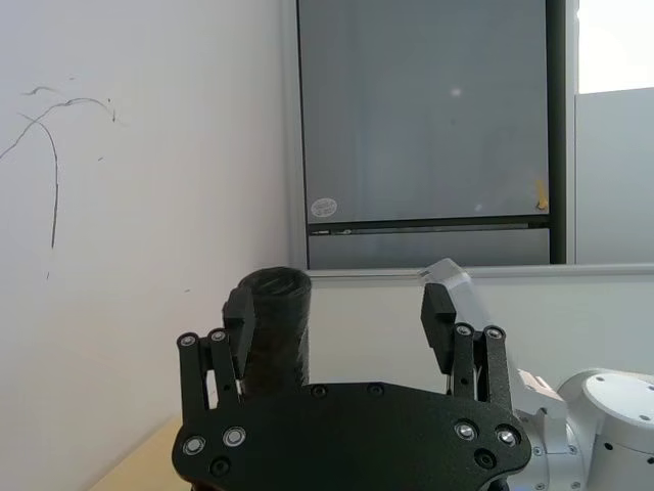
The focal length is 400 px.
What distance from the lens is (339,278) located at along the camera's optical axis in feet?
2.392

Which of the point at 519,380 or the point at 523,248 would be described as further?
the point at 523,248

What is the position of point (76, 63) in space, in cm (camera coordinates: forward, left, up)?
(34.5, 21.7, 15.8)

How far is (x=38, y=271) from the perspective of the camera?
31.1 cm

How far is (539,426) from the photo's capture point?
26.2cm

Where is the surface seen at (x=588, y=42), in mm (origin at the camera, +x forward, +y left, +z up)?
(867, -571, 444)

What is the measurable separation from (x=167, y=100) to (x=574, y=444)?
1.688 ft

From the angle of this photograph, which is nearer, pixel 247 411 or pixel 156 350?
pixel 247 411

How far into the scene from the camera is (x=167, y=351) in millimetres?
479

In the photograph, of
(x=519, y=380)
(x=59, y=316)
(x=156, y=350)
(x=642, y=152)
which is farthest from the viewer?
(x=642, y=152)

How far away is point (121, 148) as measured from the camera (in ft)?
1.315

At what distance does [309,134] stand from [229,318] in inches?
35.34

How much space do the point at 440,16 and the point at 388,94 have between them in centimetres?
20.9

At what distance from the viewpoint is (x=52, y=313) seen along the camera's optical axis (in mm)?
324

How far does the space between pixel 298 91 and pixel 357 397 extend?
3.164 feet

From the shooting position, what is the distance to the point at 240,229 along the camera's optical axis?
27.21 inches

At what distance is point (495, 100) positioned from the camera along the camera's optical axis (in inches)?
36.33
